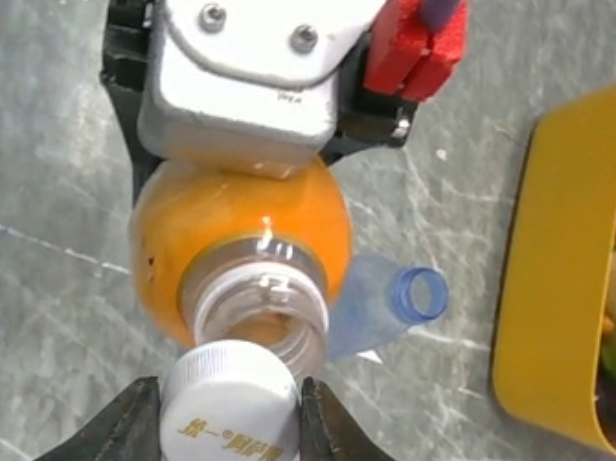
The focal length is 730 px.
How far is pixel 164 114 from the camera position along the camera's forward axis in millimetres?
153

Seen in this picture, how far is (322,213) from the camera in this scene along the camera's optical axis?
0.190 m

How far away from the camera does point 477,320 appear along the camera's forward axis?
2.050ft

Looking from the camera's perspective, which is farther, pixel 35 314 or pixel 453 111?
pixel 453 111

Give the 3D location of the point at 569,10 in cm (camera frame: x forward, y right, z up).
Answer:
(70.5, 23.8, 20.0)

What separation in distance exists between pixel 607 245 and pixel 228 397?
0.459 meters

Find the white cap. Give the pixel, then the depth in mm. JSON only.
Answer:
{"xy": [232, 412], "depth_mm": 137}

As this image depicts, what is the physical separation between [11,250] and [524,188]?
427 millimetres

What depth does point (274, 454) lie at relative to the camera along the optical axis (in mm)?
143

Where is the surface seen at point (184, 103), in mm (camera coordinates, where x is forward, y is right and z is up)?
(152, -26, 26)

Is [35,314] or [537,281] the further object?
[537,281]

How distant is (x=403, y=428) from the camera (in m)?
0.578

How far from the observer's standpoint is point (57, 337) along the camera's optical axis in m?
0.445

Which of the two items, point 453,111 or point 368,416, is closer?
point 368,416

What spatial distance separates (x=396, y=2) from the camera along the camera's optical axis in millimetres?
151

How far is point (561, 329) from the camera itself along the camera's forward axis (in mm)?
553

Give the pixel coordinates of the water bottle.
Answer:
(388, 307)

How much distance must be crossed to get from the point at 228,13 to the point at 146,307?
8.0 centimetres

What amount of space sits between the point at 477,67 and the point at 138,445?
0.583m
